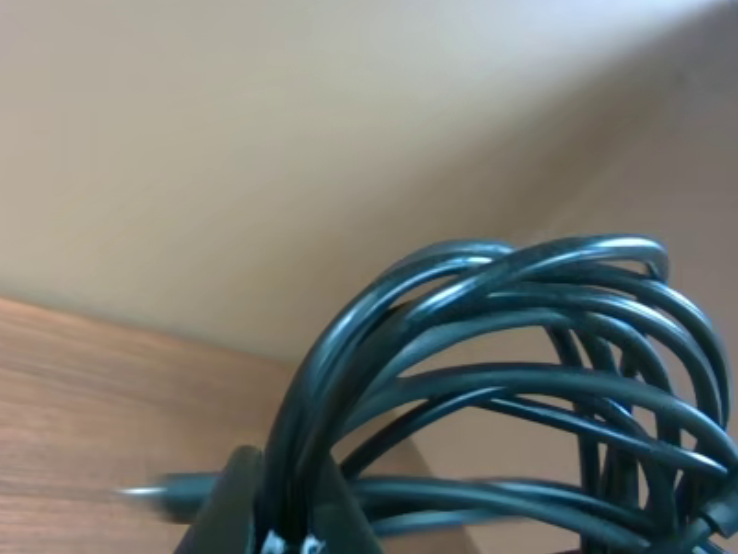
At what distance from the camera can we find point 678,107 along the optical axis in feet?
2.867

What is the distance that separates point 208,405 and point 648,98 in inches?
28.29

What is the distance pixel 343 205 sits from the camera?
0.742 m

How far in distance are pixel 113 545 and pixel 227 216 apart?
0.357m

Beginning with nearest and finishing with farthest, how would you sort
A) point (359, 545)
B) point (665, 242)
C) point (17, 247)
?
point (359, 545)
point (17, 247)
point (665, 242)

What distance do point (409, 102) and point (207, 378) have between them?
410 mm

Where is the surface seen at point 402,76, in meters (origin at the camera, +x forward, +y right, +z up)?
(0.657, 0.034, 0.219)

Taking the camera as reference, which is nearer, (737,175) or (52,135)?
(52,135)

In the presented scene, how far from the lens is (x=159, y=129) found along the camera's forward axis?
559mm

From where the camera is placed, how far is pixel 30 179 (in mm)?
529

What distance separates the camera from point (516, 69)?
72.8 cm

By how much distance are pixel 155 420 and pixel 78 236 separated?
212mm

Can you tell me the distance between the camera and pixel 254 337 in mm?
832

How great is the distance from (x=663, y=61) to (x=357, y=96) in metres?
0.456

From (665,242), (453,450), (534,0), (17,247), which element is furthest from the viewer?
(453,450)

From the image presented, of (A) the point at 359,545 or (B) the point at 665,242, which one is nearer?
(A) the point at 359,545

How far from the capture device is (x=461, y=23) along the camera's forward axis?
0.649 meters

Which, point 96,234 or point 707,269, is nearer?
point 96,234

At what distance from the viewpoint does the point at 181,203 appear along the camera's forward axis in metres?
0.627

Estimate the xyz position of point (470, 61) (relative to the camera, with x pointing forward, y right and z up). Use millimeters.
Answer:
(688, 111, 243)

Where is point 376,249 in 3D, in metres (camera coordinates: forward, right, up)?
(0.828, 0.007, 0.038)

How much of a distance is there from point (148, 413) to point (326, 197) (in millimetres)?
321

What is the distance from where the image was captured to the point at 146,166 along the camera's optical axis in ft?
1.901
